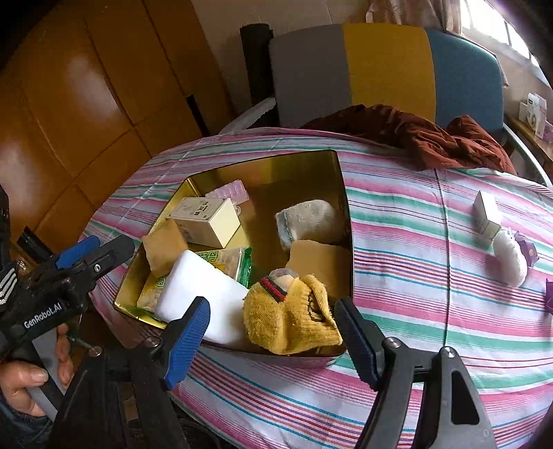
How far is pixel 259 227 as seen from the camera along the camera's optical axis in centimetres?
30.1

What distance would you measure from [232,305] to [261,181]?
25.2 cm

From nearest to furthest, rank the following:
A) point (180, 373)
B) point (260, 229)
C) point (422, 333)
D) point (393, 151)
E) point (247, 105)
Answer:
point (180, 373) < point (422, 333) < point (260, 229) < point (393, 151) < point (247, 105)

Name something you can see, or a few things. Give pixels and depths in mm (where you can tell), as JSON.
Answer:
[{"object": "yellow sock", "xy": [290, 311], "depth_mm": 136}, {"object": "white block", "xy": [200, 294]}, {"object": "purple scrap", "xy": [527, 249]}, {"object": "small box", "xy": [487, 218]}, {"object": "brown cloth", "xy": [432, 138], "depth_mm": 274}]

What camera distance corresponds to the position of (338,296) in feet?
0.539

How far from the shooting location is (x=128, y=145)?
0.758 metres

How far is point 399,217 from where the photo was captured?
0.807ft

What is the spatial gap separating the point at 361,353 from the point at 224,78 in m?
1.635

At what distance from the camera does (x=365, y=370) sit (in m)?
0.066

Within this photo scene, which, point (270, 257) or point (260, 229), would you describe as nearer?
point (270, 257)

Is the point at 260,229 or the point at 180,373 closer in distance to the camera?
the point at 180,373

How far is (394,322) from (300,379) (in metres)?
0.104

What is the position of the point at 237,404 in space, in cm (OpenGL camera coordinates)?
(-3.3, -15.6, -15.8)

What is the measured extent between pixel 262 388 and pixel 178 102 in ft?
4.269

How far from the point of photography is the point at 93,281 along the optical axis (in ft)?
0.329

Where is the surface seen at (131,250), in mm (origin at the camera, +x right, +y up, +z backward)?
(-106, -7, -136)

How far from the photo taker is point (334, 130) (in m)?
0.475

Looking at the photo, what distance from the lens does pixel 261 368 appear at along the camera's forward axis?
17.8 centimetres
